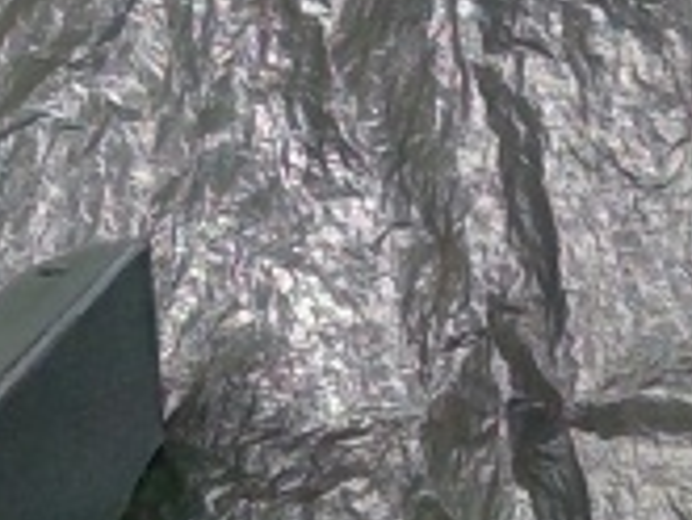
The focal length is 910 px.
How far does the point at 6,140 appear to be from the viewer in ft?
0.456

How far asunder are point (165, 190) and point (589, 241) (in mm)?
58

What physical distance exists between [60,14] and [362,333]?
0.238 ft

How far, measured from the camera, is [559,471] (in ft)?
0.364

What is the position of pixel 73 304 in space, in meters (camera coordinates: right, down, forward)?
(-0.022, 0.004, 0.079)

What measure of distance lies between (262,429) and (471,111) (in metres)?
0.056

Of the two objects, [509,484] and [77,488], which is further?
[509,484]

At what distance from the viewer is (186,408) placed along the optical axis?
10.2 cm

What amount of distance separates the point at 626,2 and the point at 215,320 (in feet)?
0.265

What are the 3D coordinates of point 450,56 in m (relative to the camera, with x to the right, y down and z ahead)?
(0.016, -0.031, 0.136)

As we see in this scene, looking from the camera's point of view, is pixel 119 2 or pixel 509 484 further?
pixel 119 2

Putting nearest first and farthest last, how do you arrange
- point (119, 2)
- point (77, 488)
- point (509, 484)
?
1. point (77, 488)
2. point (509, 484)
3. point (119, 2)

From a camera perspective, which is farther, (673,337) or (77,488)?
(673,337)

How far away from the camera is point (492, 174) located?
12.8 cm

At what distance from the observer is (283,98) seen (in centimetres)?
13.8

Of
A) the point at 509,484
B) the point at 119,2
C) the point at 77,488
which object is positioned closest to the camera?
the point at 77,488

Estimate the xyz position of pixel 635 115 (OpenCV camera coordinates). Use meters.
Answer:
(0.043, -0.021, 0.130)

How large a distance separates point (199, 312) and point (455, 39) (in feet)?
0.189

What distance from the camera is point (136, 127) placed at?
0.138 m

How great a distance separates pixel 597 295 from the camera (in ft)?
0.392

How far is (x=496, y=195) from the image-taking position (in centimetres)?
12.6

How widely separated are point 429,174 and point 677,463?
0.168 feet

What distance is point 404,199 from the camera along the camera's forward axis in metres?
0.129
